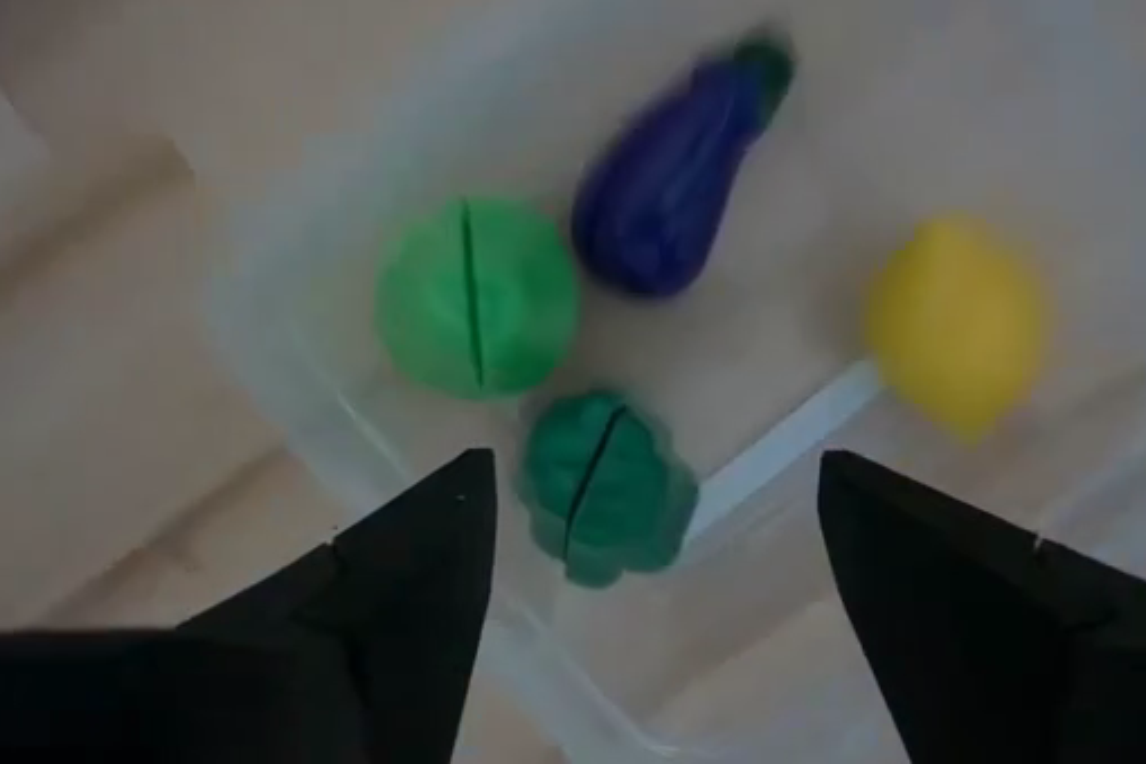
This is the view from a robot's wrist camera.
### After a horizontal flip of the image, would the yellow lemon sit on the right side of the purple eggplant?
No

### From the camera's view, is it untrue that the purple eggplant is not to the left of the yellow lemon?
Yes

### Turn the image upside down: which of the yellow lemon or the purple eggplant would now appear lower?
The purple eggplant

